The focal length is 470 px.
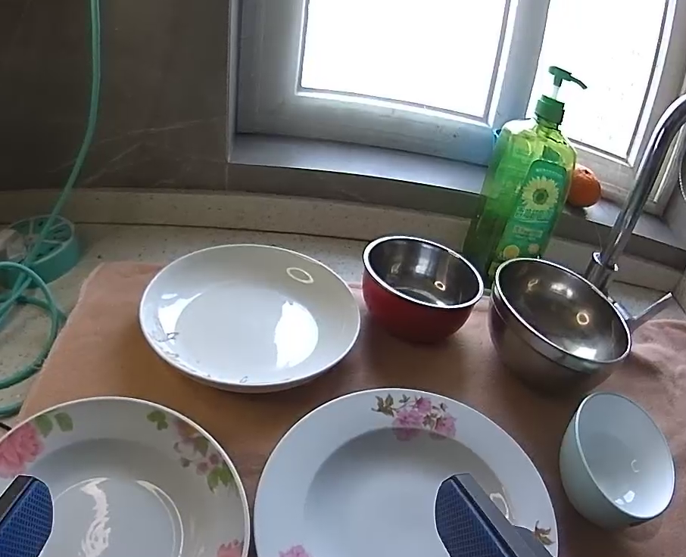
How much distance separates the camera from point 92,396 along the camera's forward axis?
0.293 metres

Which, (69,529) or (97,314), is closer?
(69,529)

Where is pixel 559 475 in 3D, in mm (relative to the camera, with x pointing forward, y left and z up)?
(317, -179, -145)

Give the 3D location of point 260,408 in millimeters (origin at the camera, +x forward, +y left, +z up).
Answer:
(319, 58, -92)

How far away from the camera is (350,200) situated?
574 millimetres

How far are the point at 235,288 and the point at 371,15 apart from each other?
17.03 inches

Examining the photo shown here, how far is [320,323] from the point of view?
40.2cm

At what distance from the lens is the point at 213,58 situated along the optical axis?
45.2cm

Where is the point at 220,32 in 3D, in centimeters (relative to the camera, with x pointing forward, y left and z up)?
(43.5, 11.5, 26.7)

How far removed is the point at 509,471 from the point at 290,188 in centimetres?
40.1

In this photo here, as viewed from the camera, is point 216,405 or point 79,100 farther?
point 79,100

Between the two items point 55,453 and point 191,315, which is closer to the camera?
point 55,453

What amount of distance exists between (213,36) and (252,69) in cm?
13.2

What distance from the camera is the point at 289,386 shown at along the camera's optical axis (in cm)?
31.0

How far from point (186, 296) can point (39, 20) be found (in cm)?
36.7

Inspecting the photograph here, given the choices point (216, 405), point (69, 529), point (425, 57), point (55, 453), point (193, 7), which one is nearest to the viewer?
point (69, 529)

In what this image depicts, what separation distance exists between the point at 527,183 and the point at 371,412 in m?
0.317

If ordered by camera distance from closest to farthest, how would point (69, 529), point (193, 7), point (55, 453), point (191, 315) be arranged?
1. point (69, 529)
2. point (55, 453)
3. point (191, 315)
4. point (193, 7)

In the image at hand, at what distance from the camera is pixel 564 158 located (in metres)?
0.458

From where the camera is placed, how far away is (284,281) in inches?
16.91

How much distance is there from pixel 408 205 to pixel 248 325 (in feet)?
0.953

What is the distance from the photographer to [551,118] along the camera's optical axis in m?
0.454

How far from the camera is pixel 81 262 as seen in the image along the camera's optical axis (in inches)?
18.48
